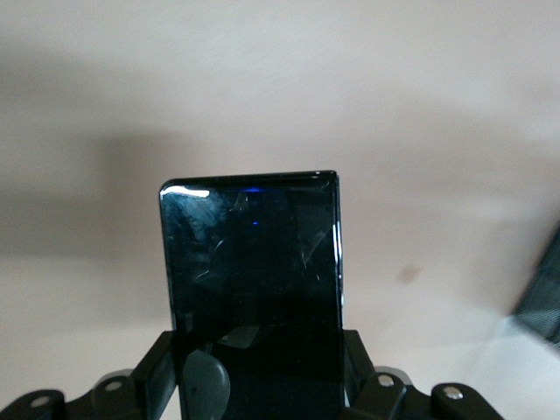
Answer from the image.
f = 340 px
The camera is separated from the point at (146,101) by 23.5 centimeters.
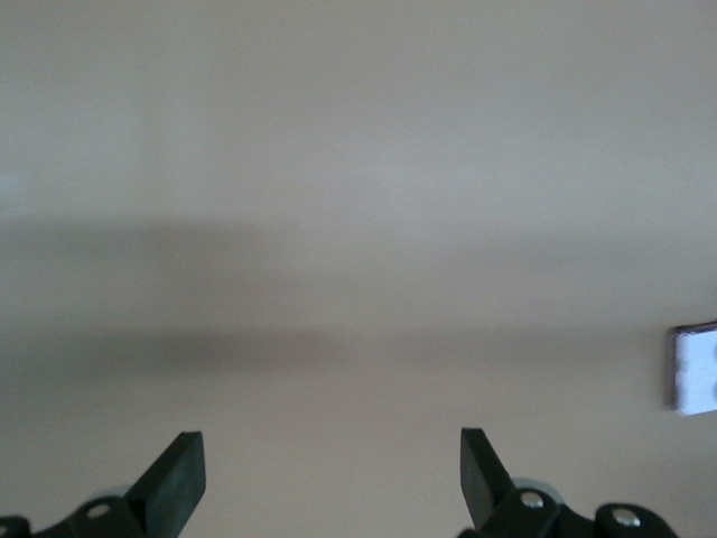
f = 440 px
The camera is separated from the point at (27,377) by 31.6 centimeters.
